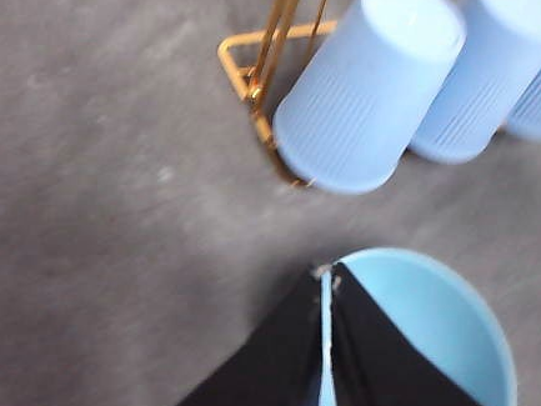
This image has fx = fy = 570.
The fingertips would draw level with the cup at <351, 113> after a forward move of 0.18 m.
